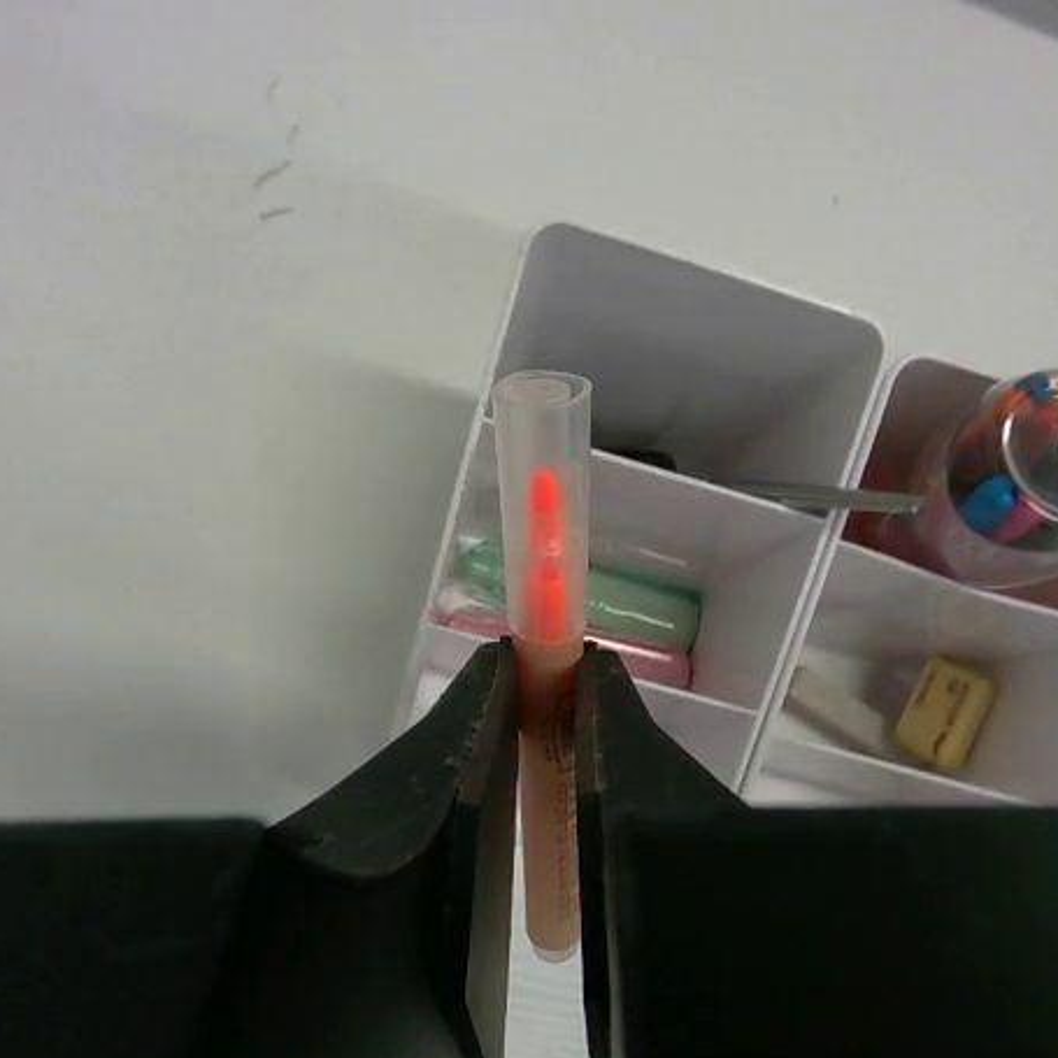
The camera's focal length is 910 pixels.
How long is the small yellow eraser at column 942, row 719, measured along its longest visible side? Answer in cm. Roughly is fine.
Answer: 3
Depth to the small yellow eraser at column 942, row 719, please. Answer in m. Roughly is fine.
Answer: 0.30
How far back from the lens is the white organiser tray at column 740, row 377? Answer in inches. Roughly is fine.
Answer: 11
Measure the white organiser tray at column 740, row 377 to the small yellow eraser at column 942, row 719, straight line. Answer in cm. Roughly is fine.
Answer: 13
